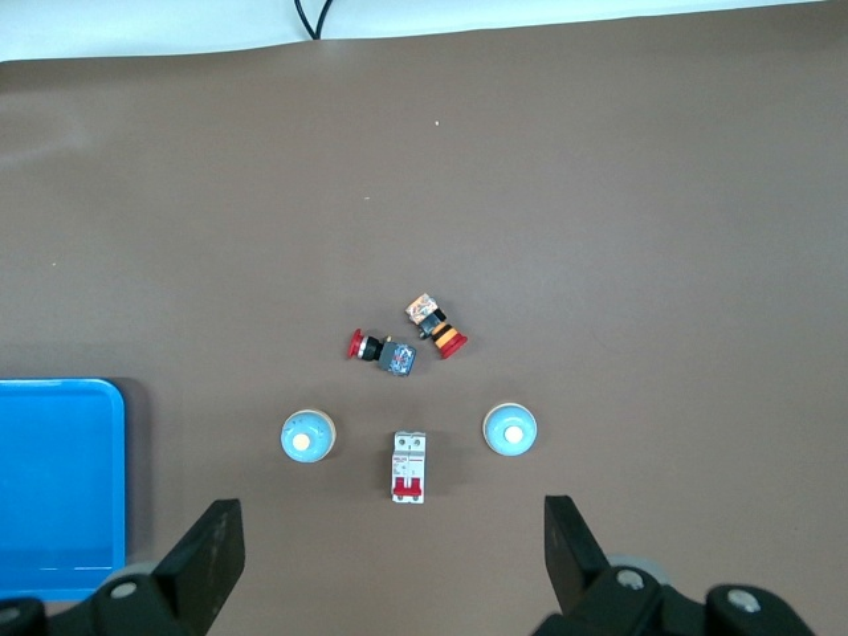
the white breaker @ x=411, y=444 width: 3.5 cm.
